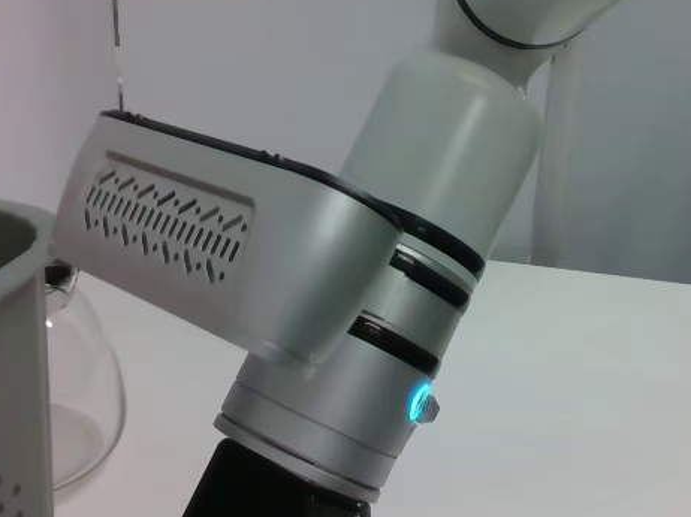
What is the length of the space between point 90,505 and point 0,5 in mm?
375

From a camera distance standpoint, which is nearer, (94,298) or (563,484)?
(563,484)

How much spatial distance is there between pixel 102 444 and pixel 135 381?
7.8 centimetres

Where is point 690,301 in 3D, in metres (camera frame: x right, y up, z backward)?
(0.287, -0.036, -0.753)

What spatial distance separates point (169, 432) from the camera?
1.770ft

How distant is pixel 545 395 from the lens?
0.597m

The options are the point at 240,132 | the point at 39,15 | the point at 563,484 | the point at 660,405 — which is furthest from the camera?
the point at 240,132

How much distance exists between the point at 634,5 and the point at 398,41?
0.204 m

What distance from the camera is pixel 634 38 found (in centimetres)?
78.3

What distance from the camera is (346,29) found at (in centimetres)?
79.7

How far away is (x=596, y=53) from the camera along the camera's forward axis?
2.596 ft

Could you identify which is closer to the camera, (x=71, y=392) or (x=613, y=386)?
(x=71, y=392)

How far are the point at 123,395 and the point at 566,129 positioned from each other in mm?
473

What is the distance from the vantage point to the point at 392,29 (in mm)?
791

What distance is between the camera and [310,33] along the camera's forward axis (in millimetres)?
802

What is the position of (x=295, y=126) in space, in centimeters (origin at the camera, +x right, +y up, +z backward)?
(-4.6, 12.1, -83.5)

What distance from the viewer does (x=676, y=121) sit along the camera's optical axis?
801mm
